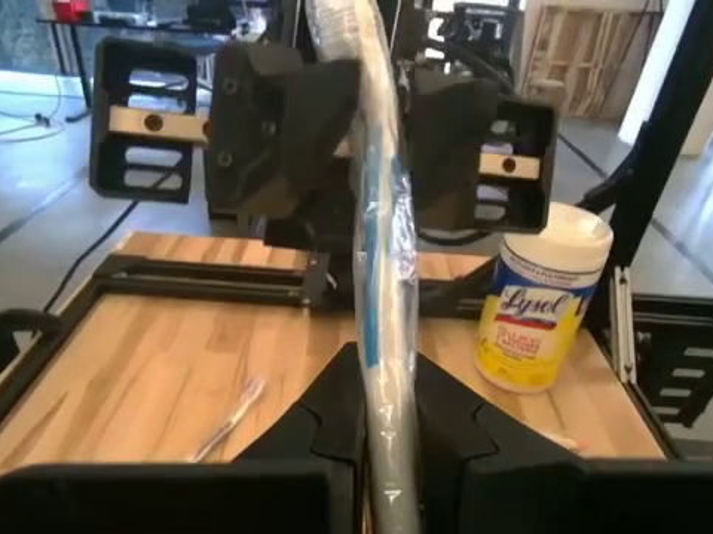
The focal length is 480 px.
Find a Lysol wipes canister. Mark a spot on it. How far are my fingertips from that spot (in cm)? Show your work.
Where the fingertips would meet: at (379, 355), depth ≈ 11.0 cm
Lysol wipes canister: at (550, 261), depth ≈ 49.2 cm
Forward = object depth - fingertip depth = 49.2 - 11.0 = 38.2 cm
Right of the fingertips ≈ 21.2 cm
Down from the fingertips ≈ -2.9 cm
Total distance = √(forward² + right² + down²) = √(38.2² + 21.2² + (-2.9)²) = 43.8 cm
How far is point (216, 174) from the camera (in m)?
0.164
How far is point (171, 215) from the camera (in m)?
2.900
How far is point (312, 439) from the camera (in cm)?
6.3
